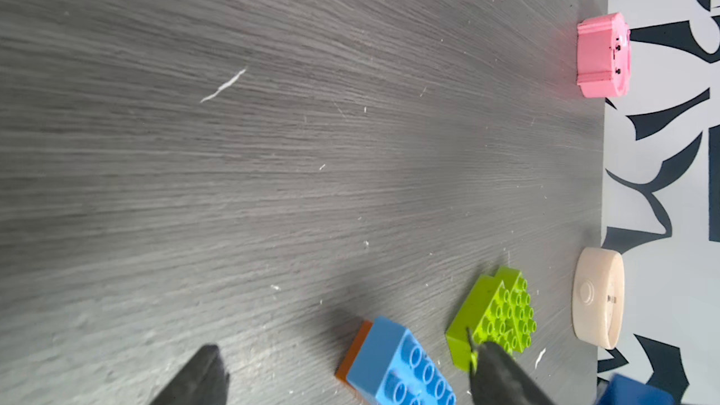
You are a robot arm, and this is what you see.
Q1. Which way — left or right — should the gripper slide to line up with the lime-green brick near (494,314)?
A1. Right.

Q2. Would the gripper's fingertips need to travel 4.1 centimeters or less in a straight line to reach the blue brick near (394,374)?
A2. Nope.

Q3. After a forward step of 5.8 centimeters, would the gripper's fingertips sit short of the lime-green brick near (494,314)?
A3. Yep.

